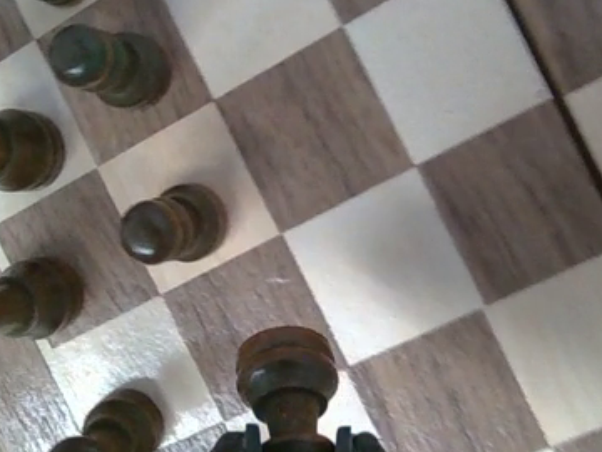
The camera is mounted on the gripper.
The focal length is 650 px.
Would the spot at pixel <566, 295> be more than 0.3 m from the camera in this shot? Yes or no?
No

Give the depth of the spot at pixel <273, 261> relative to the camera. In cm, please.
From where the picture was taken, the spot at pixel <273, 261> is about 13.5 cm away.

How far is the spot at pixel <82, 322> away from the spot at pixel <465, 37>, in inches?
The Euclidean distance from the spot at pixel <82, 322> to the spot at pixel <465, 37> measures 3.9 in.

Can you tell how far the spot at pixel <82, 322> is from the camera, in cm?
The distance between the lens and the spot at pixel <82, 322> is 14.4 cm.

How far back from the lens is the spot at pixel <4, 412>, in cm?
Along the camera's viewing axis, the spot at pixel <4, 412> is 15.0 cm out.

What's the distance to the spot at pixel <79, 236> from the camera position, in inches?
Along the camera's viewing axis, the spot at pixel <79, 236> is 5.6 in out.

